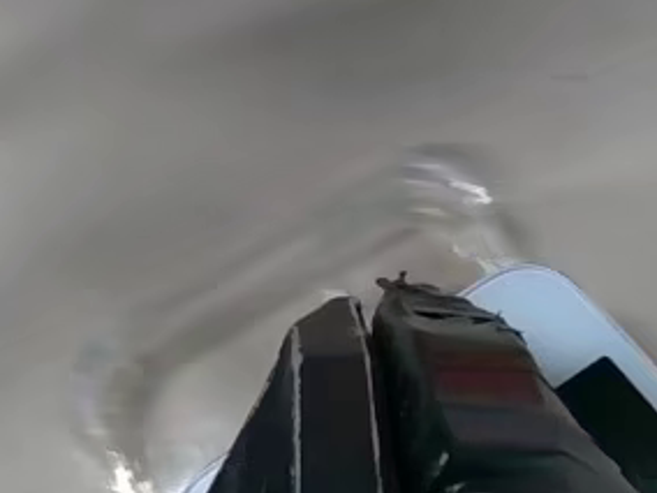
Q1. Is the white smartphone located at column 551, row 329 less than 7 cm away from where the picture was taken?
A1. nope

Q2. Distance from camera to the spot at pixel column 251, row 290: does it exceed 6 cm?
A2. yep

Q3. What is the Euclidean distance between the spot at pixel column 274, row 292 and the white smartphone located at column 551, row 329? Tell me briefly.
A3. Straight line: 3.8 cm.

Q4. What distance is the spot at pixel column 170, row 366 from the camera at? Tell me briefly.
A4. 12.4 cm, roughly.

Q5. How far is the spot at pixel column 116, row 295 located from the spot at pixel column 251, row 290? Tell me briefly.
A5. The distance is about 1.9 cm.

Q6. Tell me the distance between the camera and the spot at pixel column 144, row 473. Tell me briefly.
A6. I'd say 11.8 cm.

Q7. Depth of the spot at pixel column 274, row 292 from the viewer? Tell me briefly.
A7. Approximately 12.8 cm.

